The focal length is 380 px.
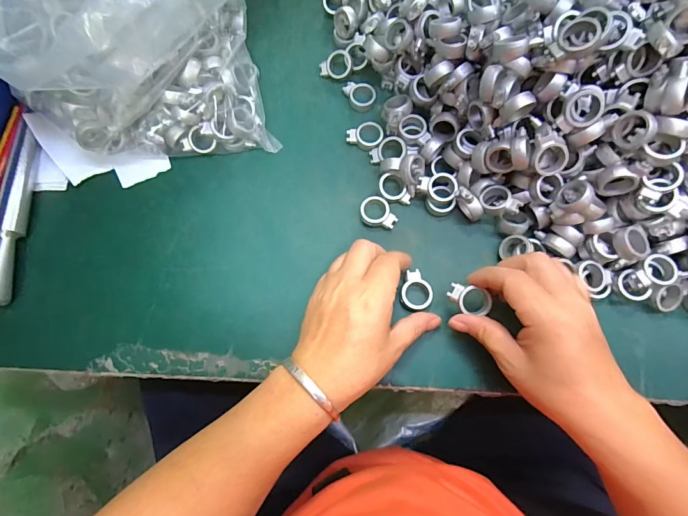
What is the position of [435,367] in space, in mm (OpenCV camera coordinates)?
(74, 88, 306)

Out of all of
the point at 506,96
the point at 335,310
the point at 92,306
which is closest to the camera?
the point at 335,310

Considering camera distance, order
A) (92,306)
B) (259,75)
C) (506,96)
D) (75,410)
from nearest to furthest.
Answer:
1. (506,96)
2. (92,306)
3. (259,75)
4. (75,410)

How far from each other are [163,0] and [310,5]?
0.21m

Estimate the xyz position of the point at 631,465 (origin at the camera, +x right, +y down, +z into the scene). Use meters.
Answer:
(0.172, 0.124, 0.227)

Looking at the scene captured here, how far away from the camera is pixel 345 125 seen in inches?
14.46

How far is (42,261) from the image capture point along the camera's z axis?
336mm

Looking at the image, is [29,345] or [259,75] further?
[259,75]

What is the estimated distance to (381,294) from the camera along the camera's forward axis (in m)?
0.26

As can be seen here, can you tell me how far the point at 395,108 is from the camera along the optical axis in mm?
347

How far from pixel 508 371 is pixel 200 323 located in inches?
9.52

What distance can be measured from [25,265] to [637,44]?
0.52 metres

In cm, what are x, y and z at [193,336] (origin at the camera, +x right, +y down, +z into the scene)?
(-12.5, 6.6, 31.5)

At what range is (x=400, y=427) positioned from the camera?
526mm

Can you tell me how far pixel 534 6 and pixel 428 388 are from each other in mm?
309

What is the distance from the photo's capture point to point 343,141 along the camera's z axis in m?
0.36

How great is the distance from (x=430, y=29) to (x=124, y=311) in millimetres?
351

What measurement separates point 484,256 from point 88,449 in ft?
3.77

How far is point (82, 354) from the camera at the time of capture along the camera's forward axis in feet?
1.01

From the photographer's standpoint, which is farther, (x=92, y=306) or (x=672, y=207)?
(x=92, y=306)

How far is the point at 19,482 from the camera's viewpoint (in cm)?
98.0

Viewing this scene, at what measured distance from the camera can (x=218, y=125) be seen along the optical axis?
33.5 cm

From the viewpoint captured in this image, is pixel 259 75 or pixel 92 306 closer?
pixel 92 306
